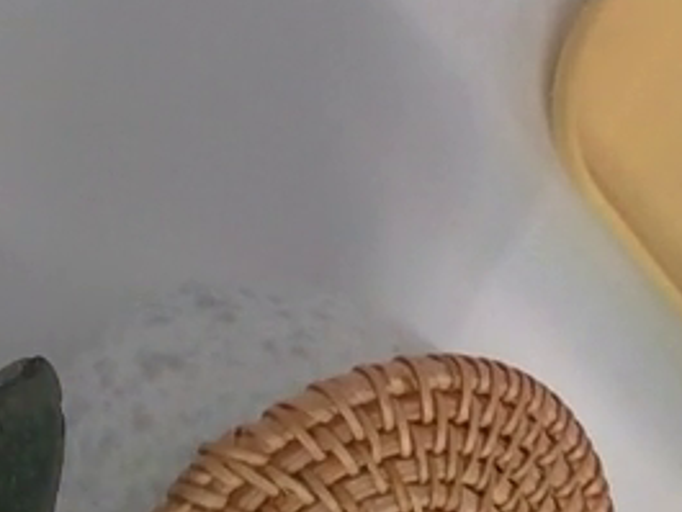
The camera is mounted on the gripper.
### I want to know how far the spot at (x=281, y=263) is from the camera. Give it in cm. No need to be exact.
Looks like 26 cm.

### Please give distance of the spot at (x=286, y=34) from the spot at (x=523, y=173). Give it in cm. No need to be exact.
Close to 8 cm.

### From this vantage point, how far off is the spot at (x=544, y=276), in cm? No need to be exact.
About 30 cm from the camera.

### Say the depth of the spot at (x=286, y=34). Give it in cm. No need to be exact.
The depth is 25 cm.

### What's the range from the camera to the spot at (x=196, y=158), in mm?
The camera is 244 mm from the spot at (x=196, y=158).

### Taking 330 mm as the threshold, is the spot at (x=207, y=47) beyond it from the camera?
No.

